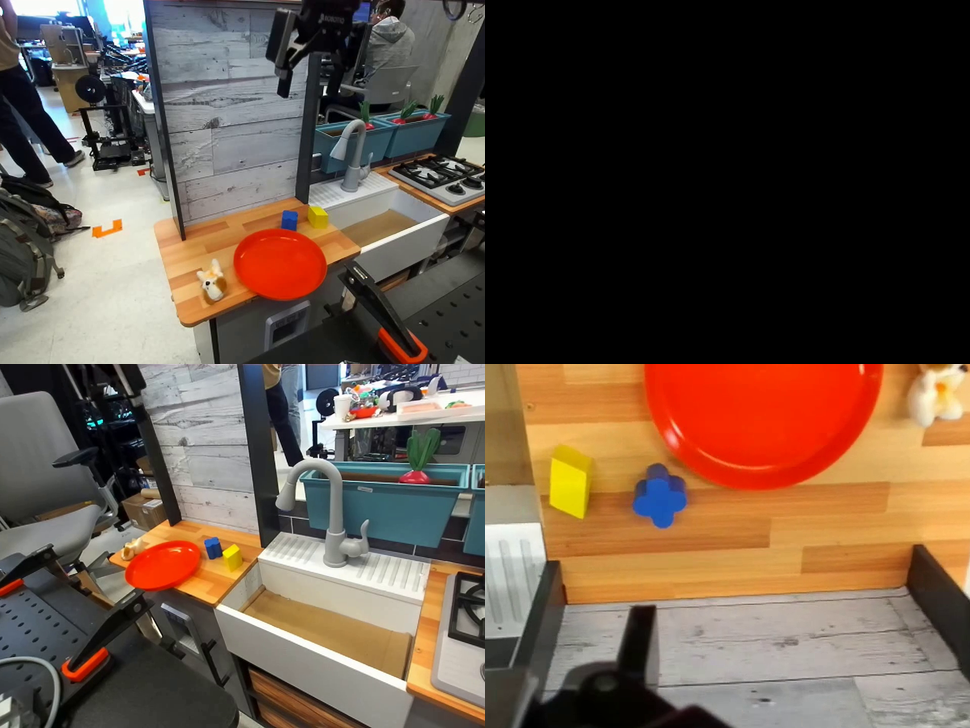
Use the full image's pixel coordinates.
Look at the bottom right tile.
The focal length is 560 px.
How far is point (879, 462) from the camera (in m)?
0.480
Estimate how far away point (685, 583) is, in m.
0.522
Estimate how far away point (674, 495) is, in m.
0.436
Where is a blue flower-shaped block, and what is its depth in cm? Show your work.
Pixel: (660, 498)
Opposite edges: (646, 518), (674, 476)
Size in the image = sqrt((674 - 646)^2 + (518 - 476)^2) = 50 px
Real size ≈ 4.0 cm
Distance = focal length * real size / size in the image = 560 * 4.0 / 50 = 44.8 cm
